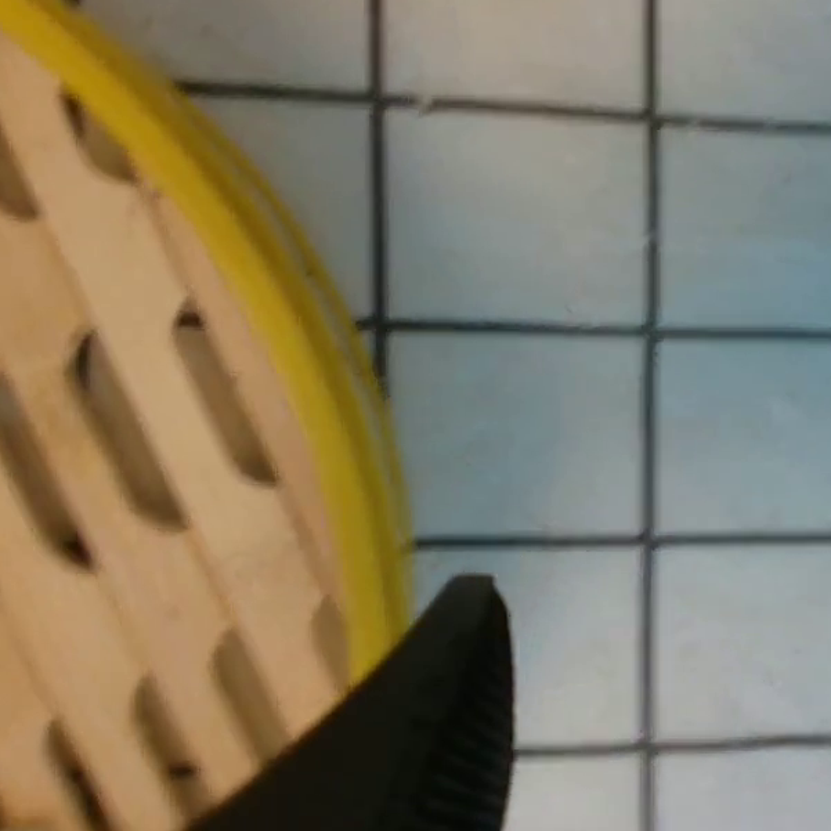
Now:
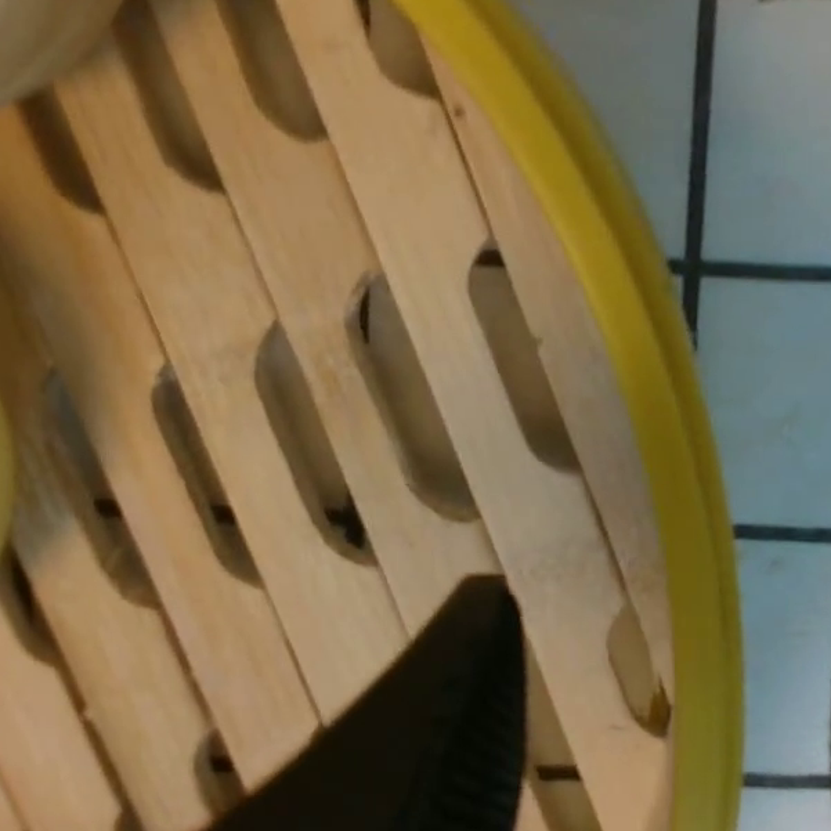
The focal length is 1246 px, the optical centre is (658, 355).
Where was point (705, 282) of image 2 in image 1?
[393, 336]
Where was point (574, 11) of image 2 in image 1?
[272, 123]
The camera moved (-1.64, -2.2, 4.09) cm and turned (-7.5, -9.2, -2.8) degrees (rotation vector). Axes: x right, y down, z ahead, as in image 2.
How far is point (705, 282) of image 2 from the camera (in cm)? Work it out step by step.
Match in image 1: (393, 336)
Lens distortion: small
Corrected for the turn = (393, 336) rotated by (7.5, 9.2, 2.8) degrees = (601, 165)
Disparity in y = 165 − 282 = -117 px
Pixels from centre = 165 − 355 = -190 px
Depth = (focal length × move down − pixels from centre × move ahead) / disparity = (1246 × (-2.2) − (-190) × 4.09) / (-117) = (-2741.2 − (-777.1)) / (-117) = -1964.1 / (-117) = 16.8 cm
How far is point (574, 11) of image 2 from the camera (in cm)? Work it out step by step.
Match in image 1: (272, 123)
Lens distortion: small
Corrected for the turn = (272, 123) rotated by (7.5, 9.2, 2.8) degrees = (489, -54)
Disparity in x = 489 − 574 = -85 px
Pixels from centre = 489 − 658 = -169 px
Depth = (focal length × move right − pixels from centre × move ahead) / disparity = (1246 × (-1.64) − (-169) × 4.09) / (-85) = (-2043.44 − (-691.21)) / (-85) = -1352.23 / (-85) = 15.9 cm
